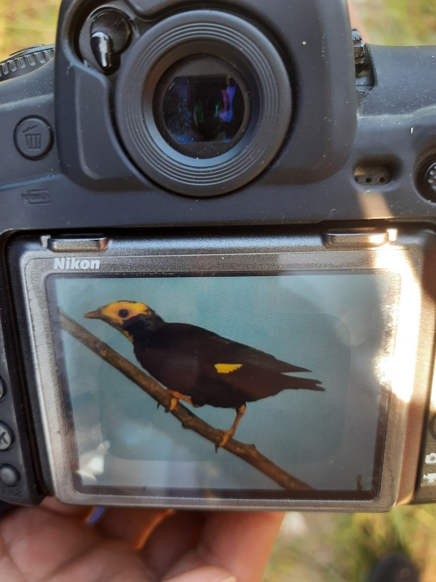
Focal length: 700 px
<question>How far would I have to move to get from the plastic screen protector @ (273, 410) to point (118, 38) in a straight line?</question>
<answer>About 7.7 centimeters.</answer>
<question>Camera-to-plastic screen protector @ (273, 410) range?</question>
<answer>About 14.2 centimeters.</answer>
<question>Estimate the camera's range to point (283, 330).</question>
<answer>About 13.8 centimeters.</answer>
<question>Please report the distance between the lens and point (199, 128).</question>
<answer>About 12.7 centimeters.</answer>
